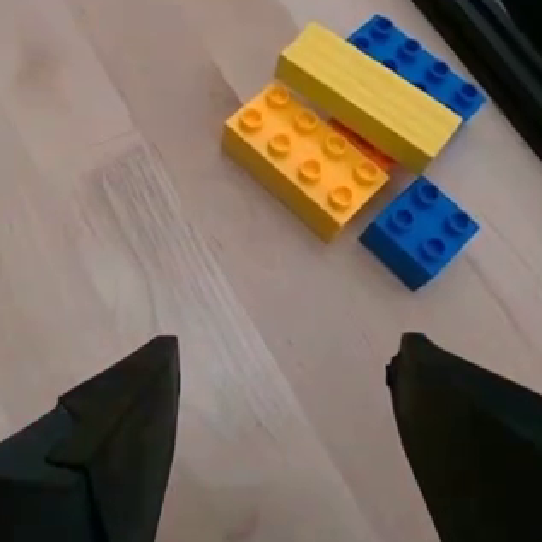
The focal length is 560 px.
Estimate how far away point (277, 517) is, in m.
0.19
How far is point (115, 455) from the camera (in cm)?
6.6
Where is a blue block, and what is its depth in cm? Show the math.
Location: (421, 231)
Edges: (387, 265), (452, 200)
Size in pixels = sqrt((452 - 387)^2 + (265 - 200)^2) = 92 px
True size: about 3.6 cm
Depth = focal length * true size / size in pixels = 560 * 3.6 / 92 = 21.9 cm
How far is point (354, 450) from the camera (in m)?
0.20
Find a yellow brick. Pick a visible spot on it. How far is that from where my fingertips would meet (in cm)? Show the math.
Where the fingertips would meet: pixel (286, 357), depth: about 10.9 cm
Yellow brick: pixel (291, 149), depth: about 21.9 cm
Ahead = object depth - fingertip depth = 21.9 - 10.9 = 11.0 cm
Right of the fingertips: about 1.3 cm
Down from the fingertips: about -6.3 cm
Straight-line distance = sqrt(ahead^2 + right^2 + down^2) = sqrt(11.0^2 + 1.3^2 + (-6.3)^2) = 12.7 cm
